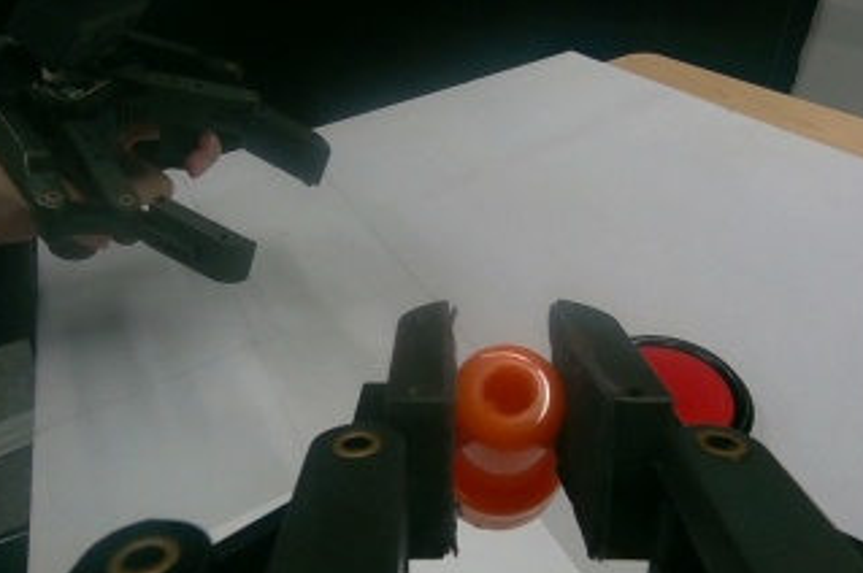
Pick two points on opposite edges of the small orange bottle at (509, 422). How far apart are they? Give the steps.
Actual size ~ 3.0 cm
Edge pixels: (506, 529), (512, 348)
Apparent size = sqrt((512 - 506)**2 + (529 - 348)**2) = 181 px
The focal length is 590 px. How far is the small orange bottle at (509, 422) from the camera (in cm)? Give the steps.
Depth = focal length * actual size / apparent size = 590 * 3.0 / 181 = 9.8 cm
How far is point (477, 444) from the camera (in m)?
0.090
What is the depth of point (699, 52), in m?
1.032
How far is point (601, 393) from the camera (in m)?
0.075
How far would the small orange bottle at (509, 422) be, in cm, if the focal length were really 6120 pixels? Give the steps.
Depth = focal length * actual size / apparent size = 6120 * 3.0 / 181 = 101.4 cm
